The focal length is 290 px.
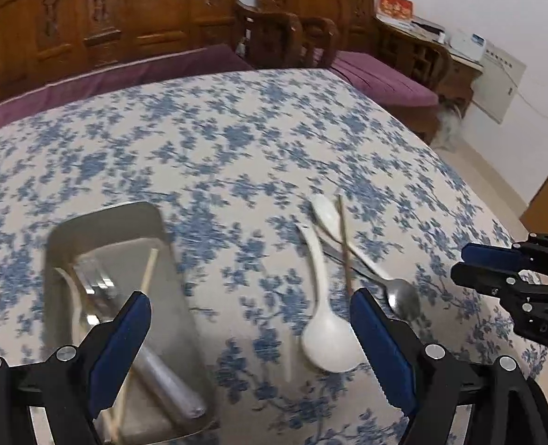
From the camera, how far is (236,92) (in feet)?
1.79

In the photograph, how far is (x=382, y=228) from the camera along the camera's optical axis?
0.34 meters

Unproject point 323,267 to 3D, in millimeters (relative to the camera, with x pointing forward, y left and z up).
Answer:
(270, -47, -43)

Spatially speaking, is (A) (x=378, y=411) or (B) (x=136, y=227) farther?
(B) (x=136, y=227)

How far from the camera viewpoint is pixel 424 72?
111.5 cm

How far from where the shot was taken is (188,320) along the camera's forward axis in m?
0.24

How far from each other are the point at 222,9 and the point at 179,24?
20.3cm

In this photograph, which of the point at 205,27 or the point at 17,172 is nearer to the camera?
the point at 17,172

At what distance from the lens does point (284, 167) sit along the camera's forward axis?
396mm

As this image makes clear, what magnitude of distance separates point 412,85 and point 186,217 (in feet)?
3.81

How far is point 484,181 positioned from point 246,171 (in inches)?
67.87

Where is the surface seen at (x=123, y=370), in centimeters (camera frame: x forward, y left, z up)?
(8.0, 5.1, -5.2)

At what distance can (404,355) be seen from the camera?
0.08 metres

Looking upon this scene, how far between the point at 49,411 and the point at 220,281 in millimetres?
228

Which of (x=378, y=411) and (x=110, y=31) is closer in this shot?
(x=378, y=411)

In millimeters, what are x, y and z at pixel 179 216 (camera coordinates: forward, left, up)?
(316, 108, 6)

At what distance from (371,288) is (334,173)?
0.18 m

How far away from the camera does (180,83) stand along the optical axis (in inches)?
21.83

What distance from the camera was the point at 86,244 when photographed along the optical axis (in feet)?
0.83

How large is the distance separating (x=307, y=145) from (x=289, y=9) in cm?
112.0

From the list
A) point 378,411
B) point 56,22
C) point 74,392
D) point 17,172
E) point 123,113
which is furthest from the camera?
point 56,22

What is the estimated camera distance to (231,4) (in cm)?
99.1

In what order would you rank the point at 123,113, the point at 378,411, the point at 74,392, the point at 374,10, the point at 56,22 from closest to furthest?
the point at 74,392 → the point at 378,411 → the point at 123,113 → the point at 56,22 → the point at 374,10
